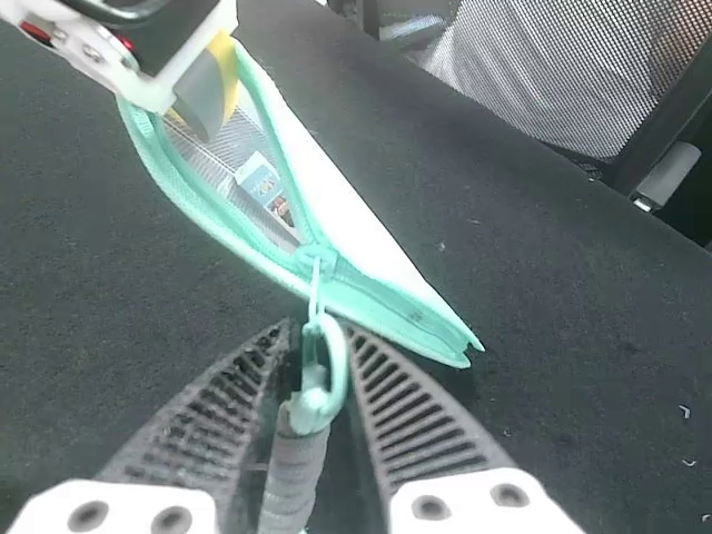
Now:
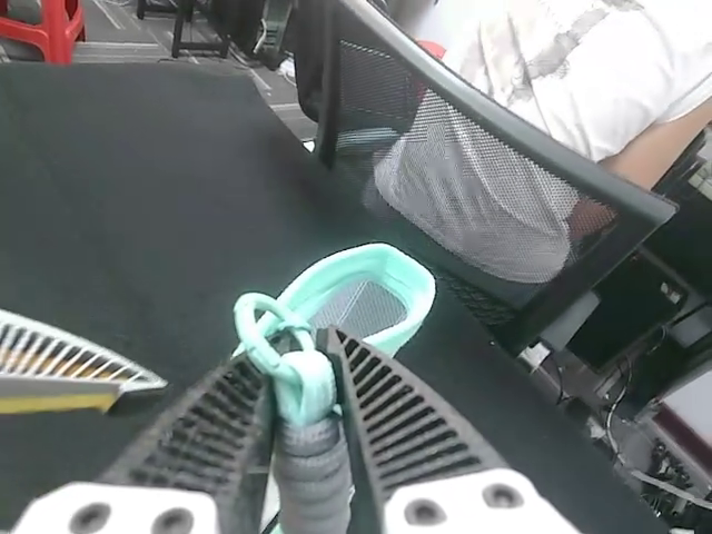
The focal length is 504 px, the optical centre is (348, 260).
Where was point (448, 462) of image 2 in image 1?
on the gripper
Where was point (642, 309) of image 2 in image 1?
out of view
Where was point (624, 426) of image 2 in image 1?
out of view
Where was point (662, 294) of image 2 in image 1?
out of view
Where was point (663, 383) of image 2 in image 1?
out of view
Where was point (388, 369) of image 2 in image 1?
on the gripper
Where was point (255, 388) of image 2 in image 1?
on the gripper
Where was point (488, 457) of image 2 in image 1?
on the gripper
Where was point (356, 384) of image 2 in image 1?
on the gripper
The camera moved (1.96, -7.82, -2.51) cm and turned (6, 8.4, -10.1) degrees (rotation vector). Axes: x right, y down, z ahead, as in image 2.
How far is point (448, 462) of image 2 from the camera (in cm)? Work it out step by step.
Same point in image 1: it moves with the camera, so can't triangulate
Estimated depth ~ 8.5 cm
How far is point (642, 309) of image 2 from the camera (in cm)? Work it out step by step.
Same point in image 1: out of view, so can't triangulate
Estimated depth ~ 106.2 cm
